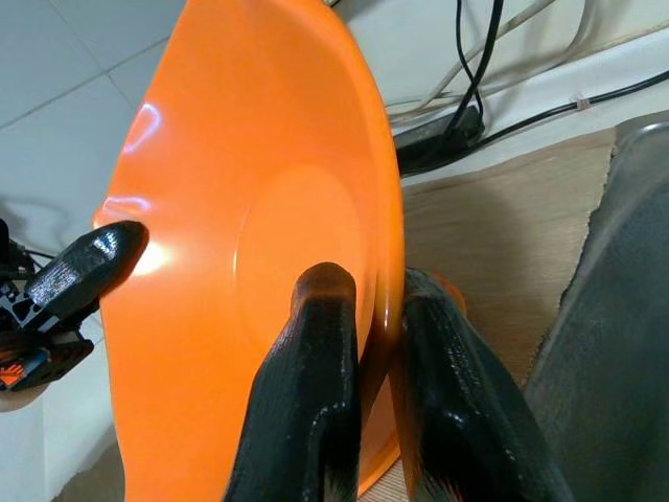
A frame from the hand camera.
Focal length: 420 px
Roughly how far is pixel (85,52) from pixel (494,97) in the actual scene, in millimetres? 636 millimetres
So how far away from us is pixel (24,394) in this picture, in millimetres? 245 millimetres
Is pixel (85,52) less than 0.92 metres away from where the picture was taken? yes
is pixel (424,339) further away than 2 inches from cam yes
